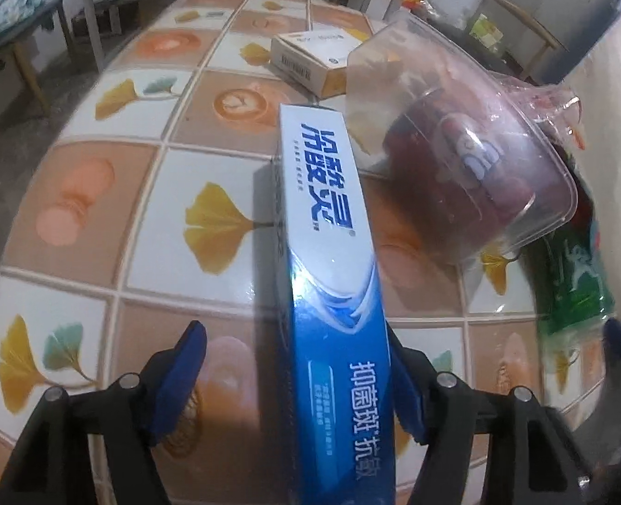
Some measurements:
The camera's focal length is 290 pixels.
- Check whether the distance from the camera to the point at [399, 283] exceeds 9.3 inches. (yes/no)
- No.
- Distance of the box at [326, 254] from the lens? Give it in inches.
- About 3.9 inches.
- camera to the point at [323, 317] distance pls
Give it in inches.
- About 3.5 inches.
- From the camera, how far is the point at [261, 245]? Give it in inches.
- About 5.7 inches.
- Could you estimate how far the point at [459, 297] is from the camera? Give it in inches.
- About 6.5 inches.
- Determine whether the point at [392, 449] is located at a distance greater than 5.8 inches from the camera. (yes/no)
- No.
